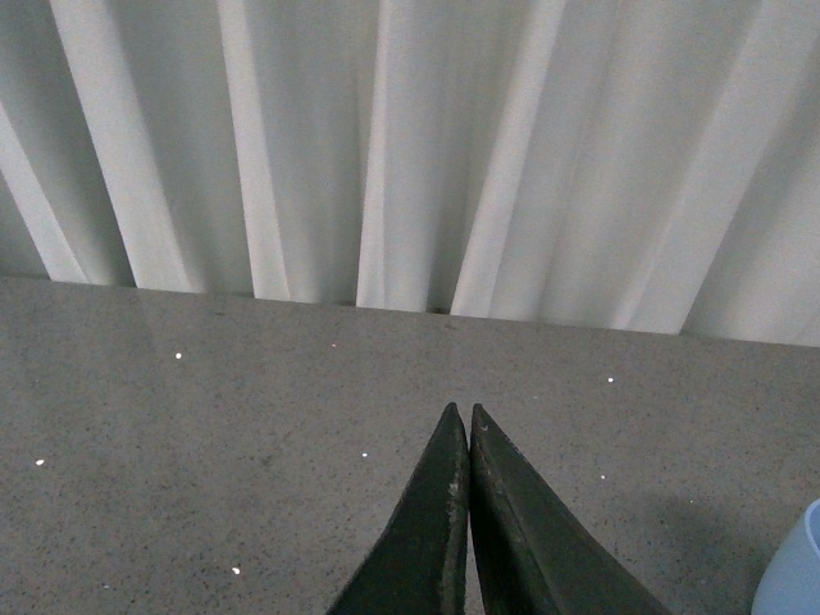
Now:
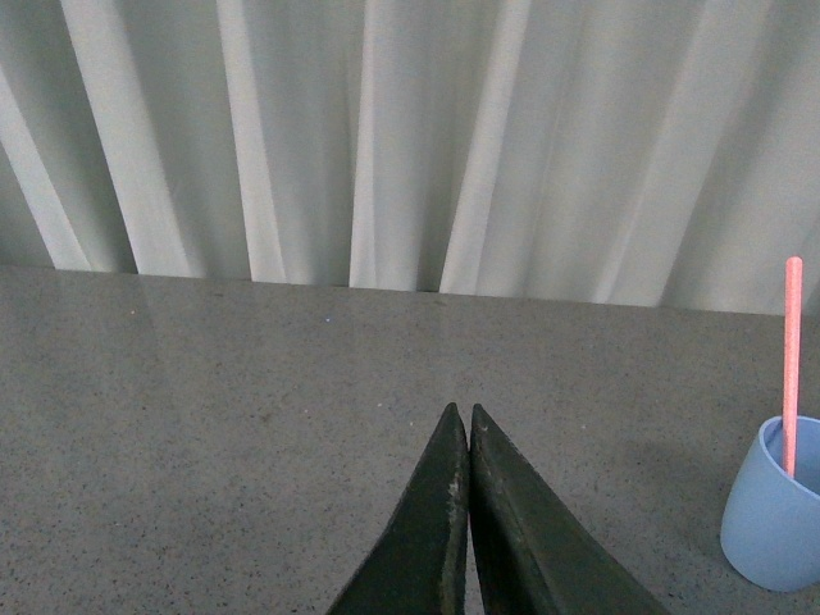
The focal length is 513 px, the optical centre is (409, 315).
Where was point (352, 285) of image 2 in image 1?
[360, 304]
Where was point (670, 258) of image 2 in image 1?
[697, 285]
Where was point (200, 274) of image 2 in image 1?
[200, 290]
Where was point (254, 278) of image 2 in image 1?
[256, 295]
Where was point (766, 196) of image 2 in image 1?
[805, 224]
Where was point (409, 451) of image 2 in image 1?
hidden
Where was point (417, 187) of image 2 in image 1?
[429, 208]
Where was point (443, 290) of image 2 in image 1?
[455, 312]
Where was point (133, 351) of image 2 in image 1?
[129, 378]
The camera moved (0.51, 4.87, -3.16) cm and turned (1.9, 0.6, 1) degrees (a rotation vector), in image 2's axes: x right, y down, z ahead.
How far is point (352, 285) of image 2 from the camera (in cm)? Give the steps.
Same point in image 1: (360, 304)
Lens distortion: small
Corrected for the turn = (360, 304) rotated by (-1.9, -0.6, -1) degrees = (355, 322)
Parallax in y = 322 - 285 = 37 px
Pixels from centre = 322 - 315 = 7 px
Depth = (focal length * move down - pixels from centre * move ahead) / parallax = (513 * 4.87 - 7 * (-3.16)) / 37 = (2498.31 - (-22.12)) / 37 = 2520.43 / 37 = 68.1 cm
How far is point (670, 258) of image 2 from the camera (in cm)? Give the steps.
Same point in image 1: (697, 285)
Lens distortion: small
Corrected for the turn = (697, 285) rotated by (-1.9, -0.6, -1) degrees = (689, 297)
Parallax in y = 297 - 258 = 39 px
Pixels from centre = 297 - 315 = -18 px
Depth = (focal length * move down - pixels from centre * move ahead) / parallax = (513 * 4.87 - (-18) * (-3.16)) / 39 = (2498.31 - 56.88) / 39 = 2441.43 / 39 = 62.6 cm
